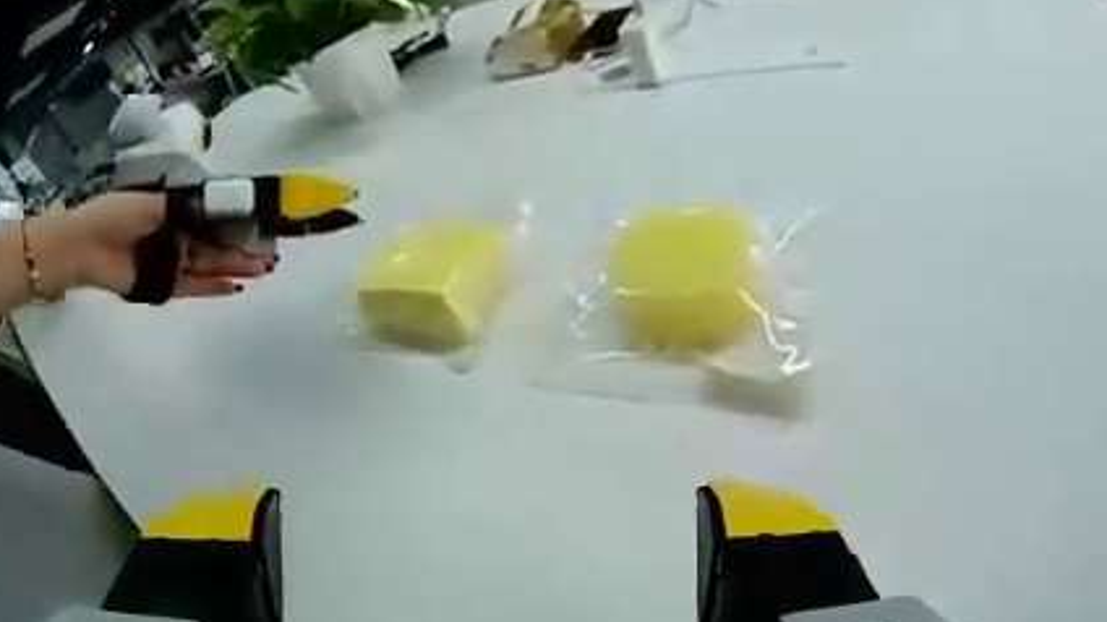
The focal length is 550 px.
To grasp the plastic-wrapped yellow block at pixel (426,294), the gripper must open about 97 mm.
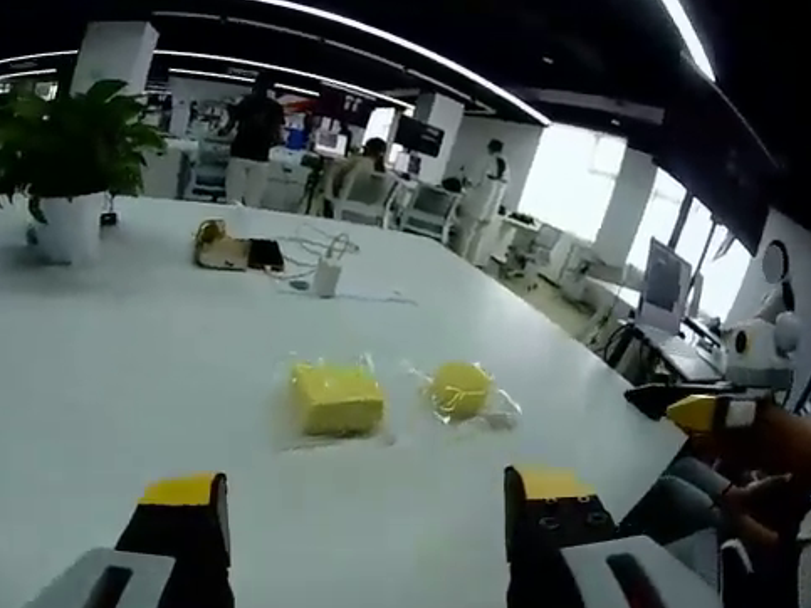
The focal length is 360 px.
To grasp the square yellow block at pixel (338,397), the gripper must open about 91 mm.
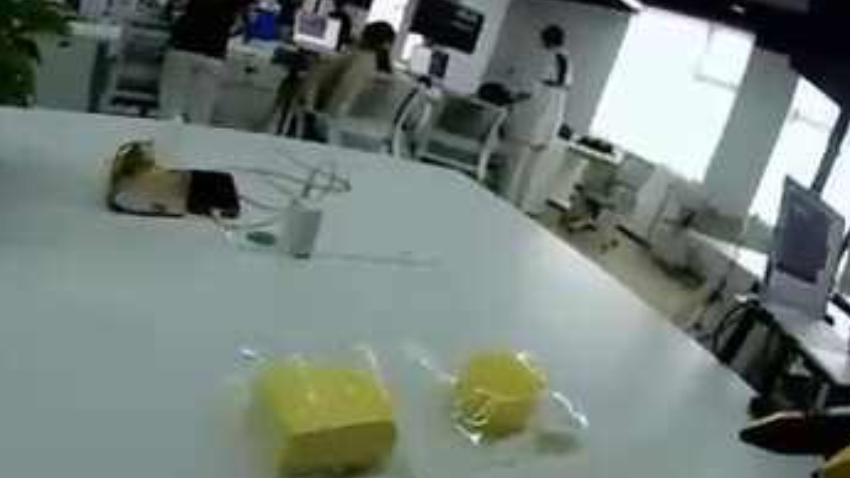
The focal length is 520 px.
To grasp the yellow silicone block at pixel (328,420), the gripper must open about 94 mm.
